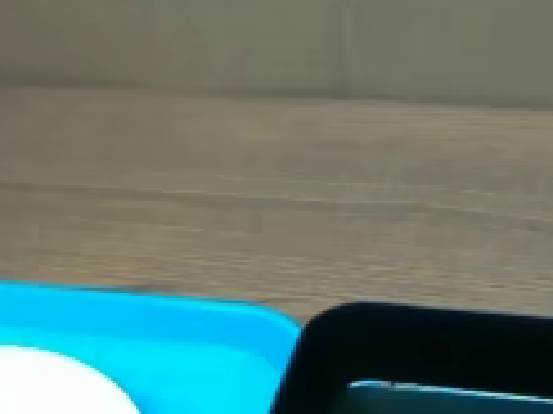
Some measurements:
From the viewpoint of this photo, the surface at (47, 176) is 58.0 cm away.
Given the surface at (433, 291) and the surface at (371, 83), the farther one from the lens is the surface at (371, 83).
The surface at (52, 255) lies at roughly 49.2 cm from the camera.
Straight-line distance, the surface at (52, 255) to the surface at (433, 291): 21.4 cm.
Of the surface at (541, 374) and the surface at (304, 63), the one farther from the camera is the surface at (304, 63).
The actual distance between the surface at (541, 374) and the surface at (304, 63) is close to 36.9 cm.
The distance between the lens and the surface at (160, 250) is 48.6 cm.
